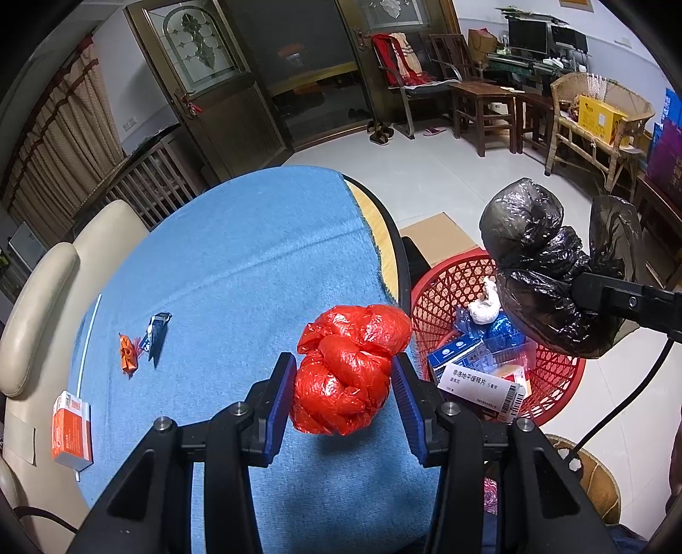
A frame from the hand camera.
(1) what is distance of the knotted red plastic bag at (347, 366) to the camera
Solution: Roughly 11.2 cm.
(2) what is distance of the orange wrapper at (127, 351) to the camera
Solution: Roughly 31.5 cm.
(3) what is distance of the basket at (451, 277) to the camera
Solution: Roughly 34.6 cm.
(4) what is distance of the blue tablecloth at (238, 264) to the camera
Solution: Roughly 38.6 cm.
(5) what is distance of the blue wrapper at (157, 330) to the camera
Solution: Roughly 32.1 cm.
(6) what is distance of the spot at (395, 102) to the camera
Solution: Roughly 202.8 cm.
